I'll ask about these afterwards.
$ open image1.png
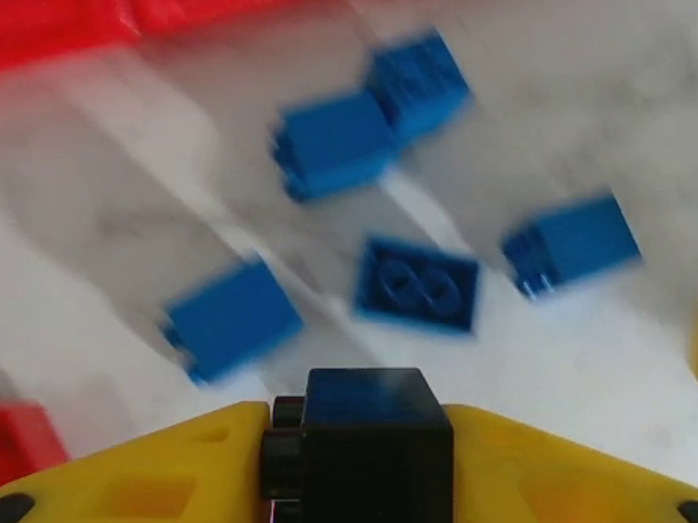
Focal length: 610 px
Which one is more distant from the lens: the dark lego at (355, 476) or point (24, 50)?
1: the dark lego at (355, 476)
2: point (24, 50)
2
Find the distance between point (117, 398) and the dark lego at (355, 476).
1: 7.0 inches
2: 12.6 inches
1
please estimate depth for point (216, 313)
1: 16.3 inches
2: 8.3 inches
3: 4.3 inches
2
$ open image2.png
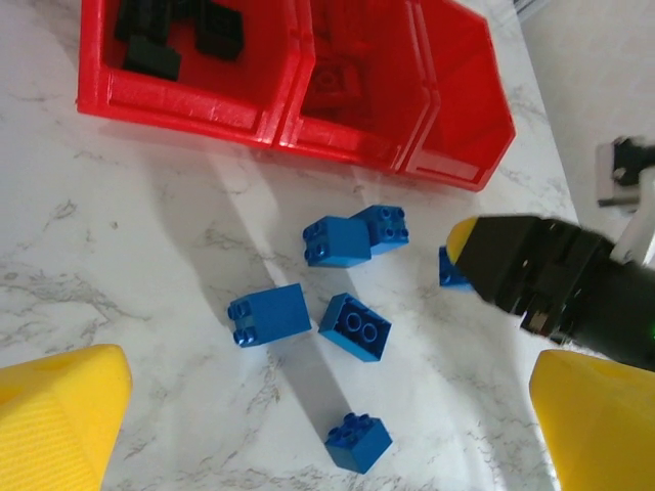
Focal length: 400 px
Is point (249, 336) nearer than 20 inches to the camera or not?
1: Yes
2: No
1
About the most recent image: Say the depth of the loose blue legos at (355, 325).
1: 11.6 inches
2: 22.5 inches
1
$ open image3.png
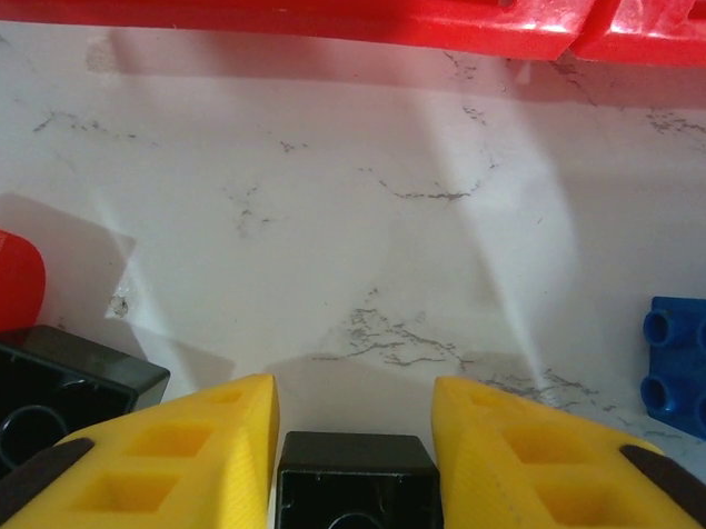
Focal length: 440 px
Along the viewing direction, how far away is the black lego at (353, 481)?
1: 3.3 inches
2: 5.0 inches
1
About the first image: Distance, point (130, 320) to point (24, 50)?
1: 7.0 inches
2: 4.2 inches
2
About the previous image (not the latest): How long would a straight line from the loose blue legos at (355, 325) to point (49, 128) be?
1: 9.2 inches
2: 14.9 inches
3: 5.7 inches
1
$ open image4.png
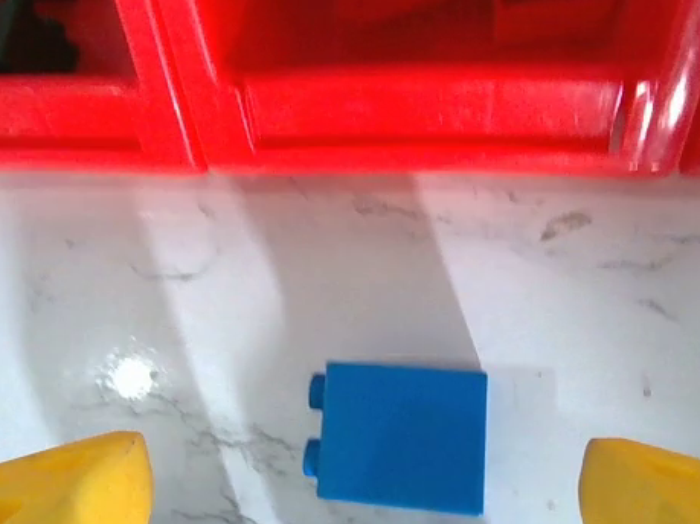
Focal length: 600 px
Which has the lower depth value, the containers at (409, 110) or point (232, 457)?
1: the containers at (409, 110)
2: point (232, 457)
1
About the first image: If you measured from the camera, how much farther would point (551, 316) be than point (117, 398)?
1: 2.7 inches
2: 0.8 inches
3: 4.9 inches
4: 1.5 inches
4
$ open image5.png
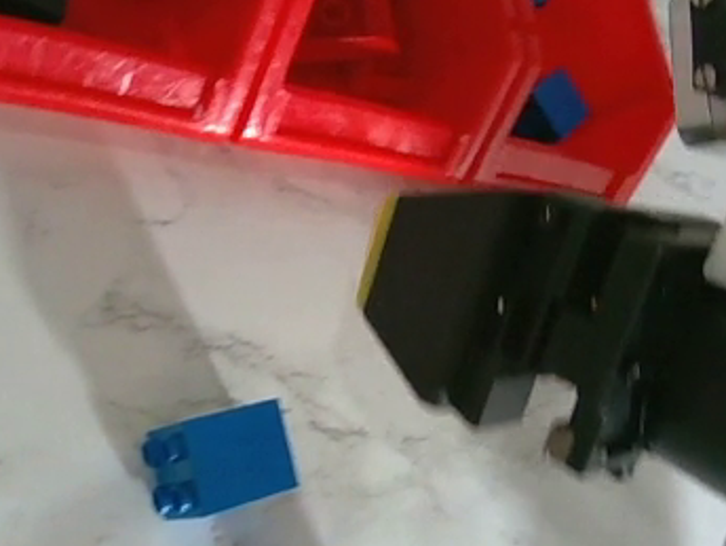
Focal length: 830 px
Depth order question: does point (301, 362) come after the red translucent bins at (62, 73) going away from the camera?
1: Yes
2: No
1
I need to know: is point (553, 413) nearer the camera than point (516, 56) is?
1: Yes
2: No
2
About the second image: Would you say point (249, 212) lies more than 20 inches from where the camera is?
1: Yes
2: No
2
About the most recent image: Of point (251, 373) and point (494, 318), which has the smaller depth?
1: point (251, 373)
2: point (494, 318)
2
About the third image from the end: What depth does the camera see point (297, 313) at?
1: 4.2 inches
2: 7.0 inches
1
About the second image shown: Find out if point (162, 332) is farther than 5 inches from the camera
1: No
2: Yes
2
